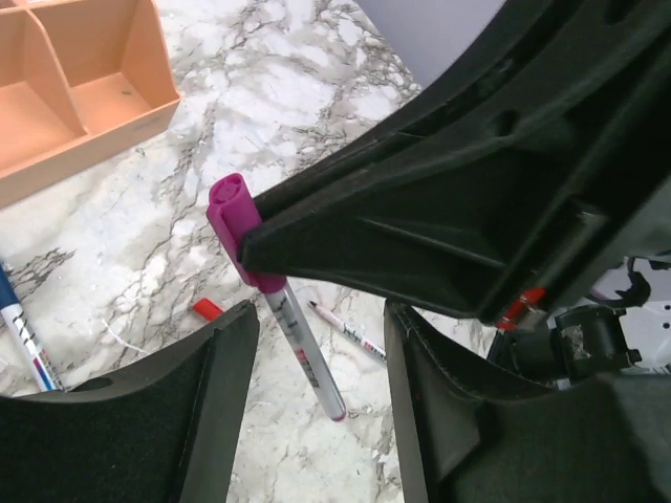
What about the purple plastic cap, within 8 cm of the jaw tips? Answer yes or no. Yes
